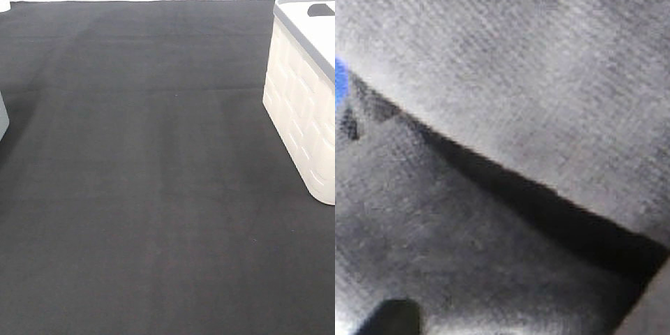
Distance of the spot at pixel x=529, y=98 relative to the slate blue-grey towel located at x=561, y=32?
1.3 centimetres.
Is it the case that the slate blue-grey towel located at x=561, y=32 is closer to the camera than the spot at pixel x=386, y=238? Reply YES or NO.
YES.
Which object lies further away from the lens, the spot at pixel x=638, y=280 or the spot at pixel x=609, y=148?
The spot at pixel x=638, y=280.
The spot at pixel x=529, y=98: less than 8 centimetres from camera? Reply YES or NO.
NO.
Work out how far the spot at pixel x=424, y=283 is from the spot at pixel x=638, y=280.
4.9 centimetres.
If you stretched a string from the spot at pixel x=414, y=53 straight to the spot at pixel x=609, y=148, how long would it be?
4.4 centimetres.
